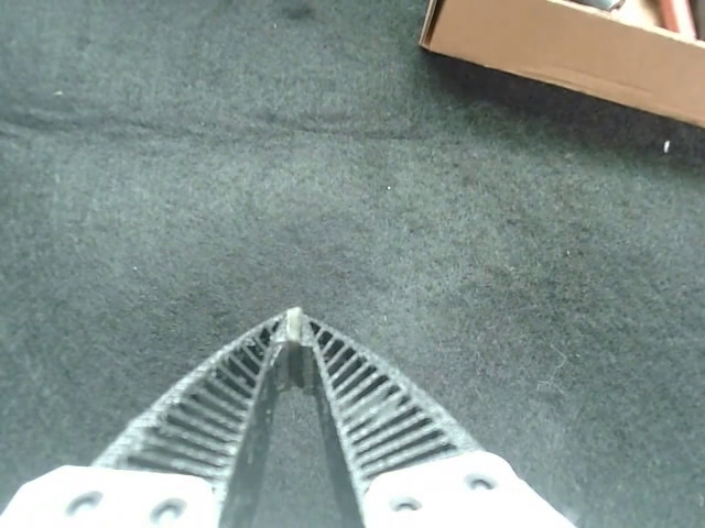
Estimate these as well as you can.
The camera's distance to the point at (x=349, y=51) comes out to 7.5 inches.
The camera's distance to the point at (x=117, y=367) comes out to 5.8 inches.
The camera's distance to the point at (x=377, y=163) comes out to 7.0 inches.
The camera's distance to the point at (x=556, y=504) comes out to 5.9 inches.
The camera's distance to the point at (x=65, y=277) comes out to 6.0 inches.
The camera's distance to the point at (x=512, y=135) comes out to 7.3 inches.
